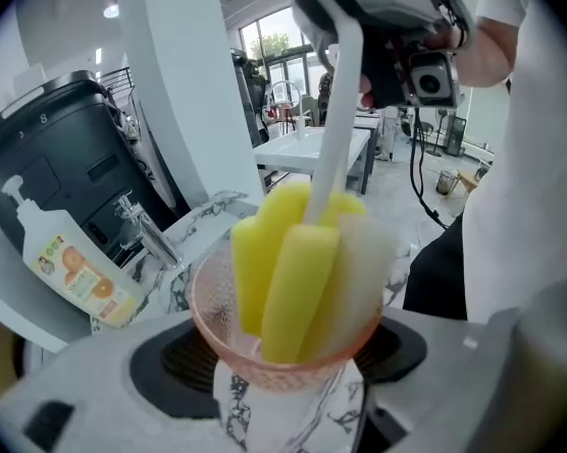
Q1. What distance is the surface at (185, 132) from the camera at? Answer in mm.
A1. about 287 mm

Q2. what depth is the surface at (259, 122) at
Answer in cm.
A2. about 131.4 cm

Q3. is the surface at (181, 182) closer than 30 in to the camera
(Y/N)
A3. Y

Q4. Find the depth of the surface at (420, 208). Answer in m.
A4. about 1.430 m

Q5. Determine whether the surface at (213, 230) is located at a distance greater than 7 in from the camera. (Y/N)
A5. Y

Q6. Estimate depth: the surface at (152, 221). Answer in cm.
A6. about 23.2 cm

